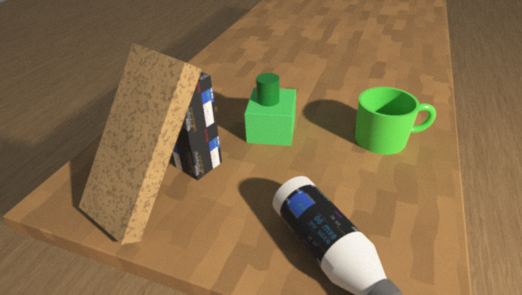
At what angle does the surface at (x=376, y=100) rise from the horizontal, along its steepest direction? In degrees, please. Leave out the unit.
88
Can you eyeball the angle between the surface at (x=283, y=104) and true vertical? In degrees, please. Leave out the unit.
90
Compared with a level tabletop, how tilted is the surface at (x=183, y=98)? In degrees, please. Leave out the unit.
90
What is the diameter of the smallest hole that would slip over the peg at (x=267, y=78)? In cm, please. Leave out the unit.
3.2
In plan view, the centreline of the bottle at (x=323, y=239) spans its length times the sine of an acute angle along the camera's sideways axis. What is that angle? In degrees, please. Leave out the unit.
28
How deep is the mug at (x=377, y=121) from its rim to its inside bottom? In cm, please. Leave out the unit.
6.1
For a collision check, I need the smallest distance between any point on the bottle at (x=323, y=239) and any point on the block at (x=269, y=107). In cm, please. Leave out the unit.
10.9
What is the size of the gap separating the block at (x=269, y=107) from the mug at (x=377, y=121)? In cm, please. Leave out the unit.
8.8
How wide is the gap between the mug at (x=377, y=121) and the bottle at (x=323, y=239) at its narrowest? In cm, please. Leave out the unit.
12.7
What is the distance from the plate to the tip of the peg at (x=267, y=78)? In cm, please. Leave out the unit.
3.6
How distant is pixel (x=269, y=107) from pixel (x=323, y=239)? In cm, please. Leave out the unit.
22.2
